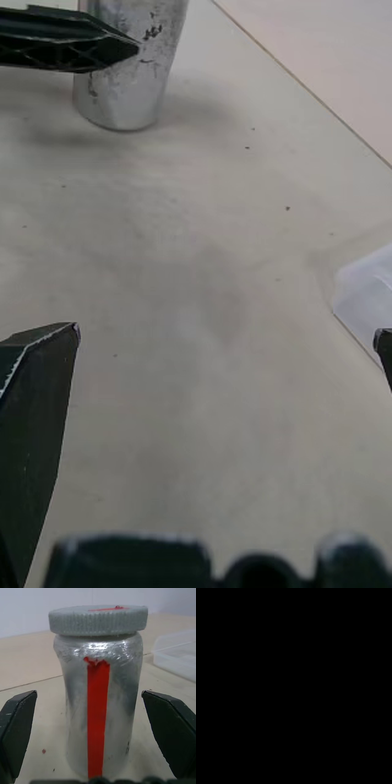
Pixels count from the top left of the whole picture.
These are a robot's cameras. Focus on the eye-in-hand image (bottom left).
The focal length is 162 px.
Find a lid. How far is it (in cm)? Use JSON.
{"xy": [98, 619], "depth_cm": 6.1}
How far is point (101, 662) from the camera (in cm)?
6.4
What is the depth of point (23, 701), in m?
0.079
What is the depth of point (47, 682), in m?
0.242
